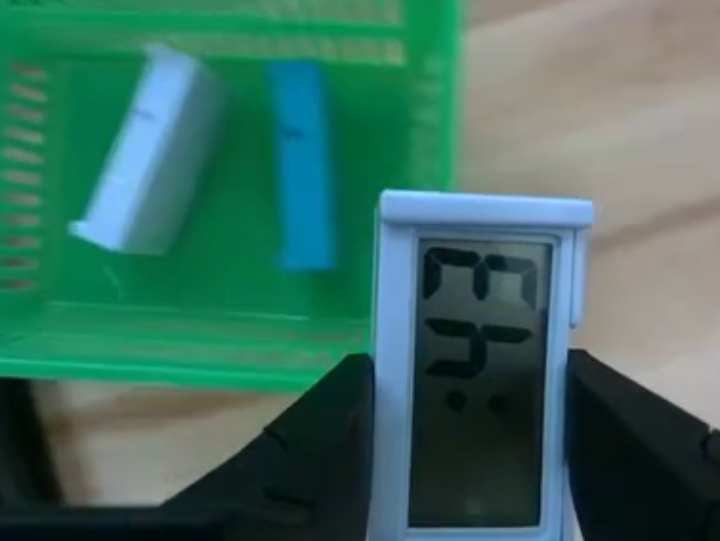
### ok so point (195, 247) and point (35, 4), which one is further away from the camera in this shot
point (195, 247)

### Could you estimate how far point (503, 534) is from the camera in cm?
9

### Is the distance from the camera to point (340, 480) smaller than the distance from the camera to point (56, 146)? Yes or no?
yes

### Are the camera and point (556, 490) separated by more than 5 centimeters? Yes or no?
yes

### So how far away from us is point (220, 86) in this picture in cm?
20

